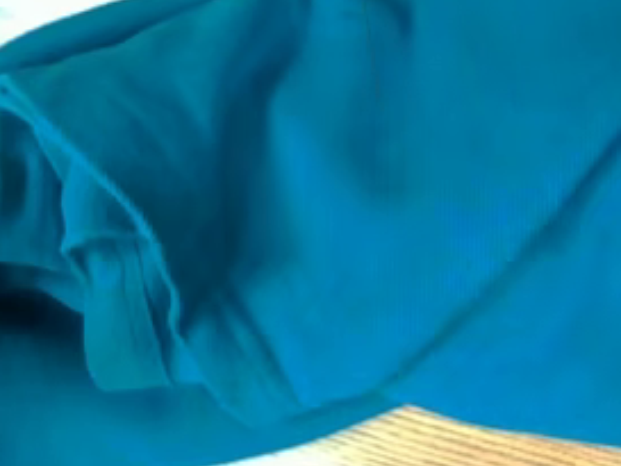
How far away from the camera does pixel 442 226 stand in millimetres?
199

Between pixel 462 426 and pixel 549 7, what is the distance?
14.0cm

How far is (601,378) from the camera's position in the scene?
0.203 m

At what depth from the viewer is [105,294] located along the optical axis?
0.234m

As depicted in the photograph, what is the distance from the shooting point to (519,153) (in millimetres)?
190

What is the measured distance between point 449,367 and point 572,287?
44 millimetres

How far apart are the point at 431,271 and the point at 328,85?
59 mm

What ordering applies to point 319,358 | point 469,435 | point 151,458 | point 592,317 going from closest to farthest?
point 592,317, point 319,358, point 469,435, point 151,458

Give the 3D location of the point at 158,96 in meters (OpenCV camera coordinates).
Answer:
(-0.042, -0.038, 0.207)

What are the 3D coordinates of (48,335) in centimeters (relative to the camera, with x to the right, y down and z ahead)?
(-10.0, 4.0, 29.1)

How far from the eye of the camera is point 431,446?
0.836 feet

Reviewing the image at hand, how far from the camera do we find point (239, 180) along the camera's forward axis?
212 millimetres

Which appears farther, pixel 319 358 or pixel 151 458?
pixel 151 458

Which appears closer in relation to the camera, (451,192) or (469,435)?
(451,192)

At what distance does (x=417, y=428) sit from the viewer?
0.256 metres

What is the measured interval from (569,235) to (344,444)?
0.121m

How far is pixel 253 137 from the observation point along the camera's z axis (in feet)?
0.693

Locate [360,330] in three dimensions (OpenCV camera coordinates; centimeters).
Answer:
(1.5, 2.8, 21.3)

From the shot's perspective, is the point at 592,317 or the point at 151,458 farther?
the point at 151,458

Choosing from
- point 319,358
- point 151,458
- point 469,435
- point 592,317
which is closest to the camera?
point 592,317

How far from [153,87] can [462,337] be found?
11.2 cm

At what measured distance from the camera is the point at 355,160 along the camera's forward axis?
8.02 inches
